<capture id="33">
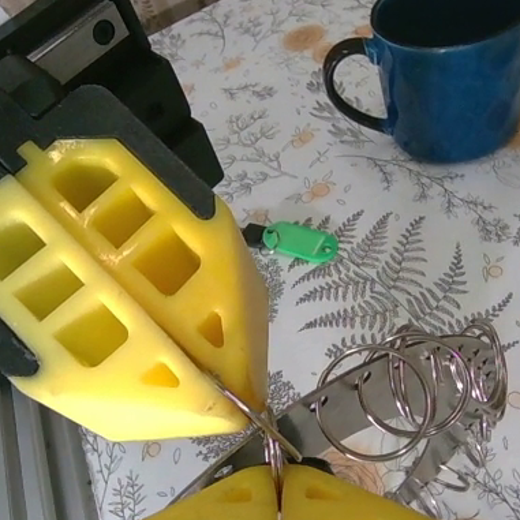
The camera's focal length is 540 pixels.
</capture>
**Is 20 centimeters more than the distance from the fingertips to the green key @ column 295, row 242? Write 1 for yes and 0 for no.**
0

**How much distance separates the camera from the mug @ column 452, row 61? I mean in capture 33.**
Approximately 26.9 centimeters.

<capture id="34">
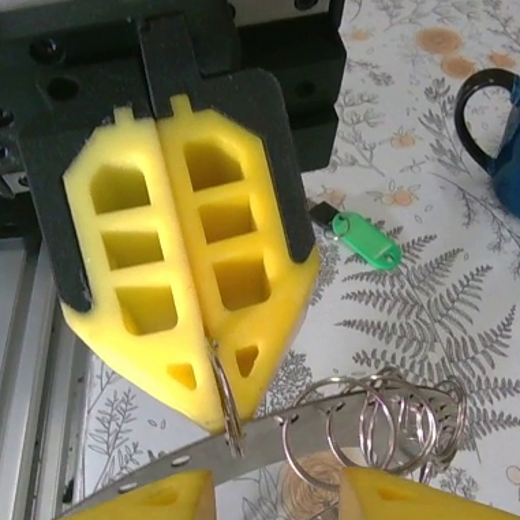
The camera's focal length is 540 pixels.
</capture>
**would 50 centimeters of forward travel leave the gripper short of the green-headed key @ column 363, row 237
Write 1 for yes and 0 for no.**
0

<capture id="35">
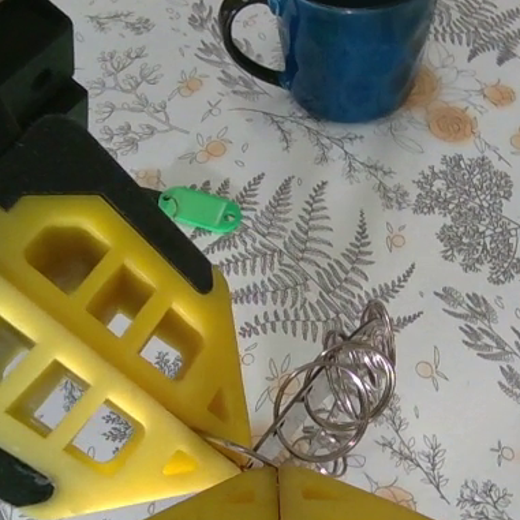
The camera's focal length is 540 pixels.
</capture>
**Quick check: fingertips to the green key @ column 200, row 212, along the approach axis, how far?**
Roughly 22.6 centimeters.

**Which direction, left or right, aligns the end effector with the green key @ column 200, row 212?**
Left!

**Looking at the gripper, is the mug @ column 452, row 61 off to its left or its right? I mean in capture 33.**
Going by the photo, right.

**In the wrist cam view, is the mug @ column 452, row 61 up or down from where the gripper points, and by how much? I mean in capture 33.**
You need 6.4 centimeters up.

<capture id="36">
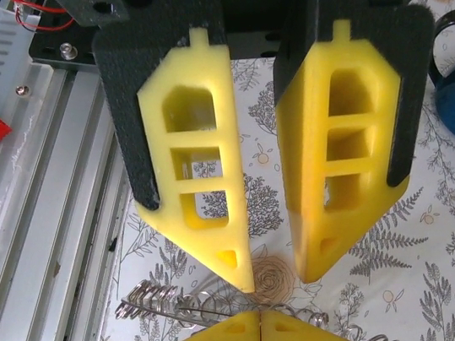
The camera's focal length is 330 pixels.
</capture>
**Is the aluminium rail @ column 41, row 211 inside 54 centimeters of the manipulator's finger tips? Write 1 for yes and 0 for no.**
1

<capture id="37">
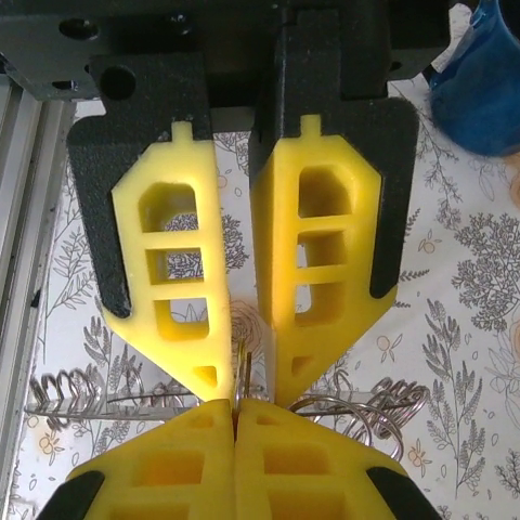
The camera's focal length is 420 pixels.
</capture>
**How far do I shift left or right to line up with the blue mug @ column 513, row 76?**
Approximately 16.2 centimeters to the right.

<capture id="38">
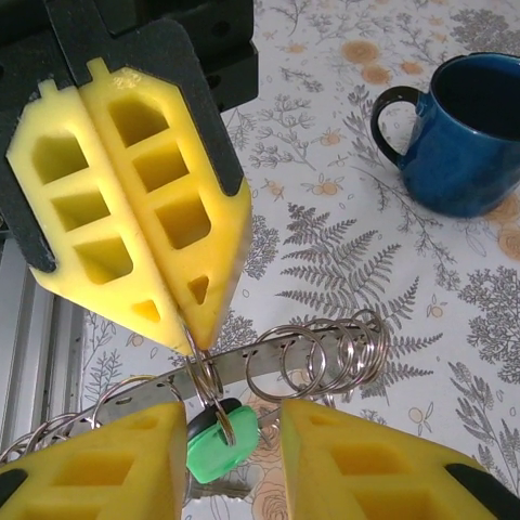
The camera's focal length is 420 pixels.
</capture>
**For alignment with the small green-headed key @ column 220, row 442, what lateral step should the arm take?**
0.3 centimeters to the left, roughly.

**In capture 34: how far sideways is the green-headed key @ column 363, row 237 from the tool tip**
Approximately 5.7 centimeters to the right.

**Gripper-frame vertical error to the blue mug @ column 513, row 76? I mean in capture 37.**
You need 6.6 centimeters up.

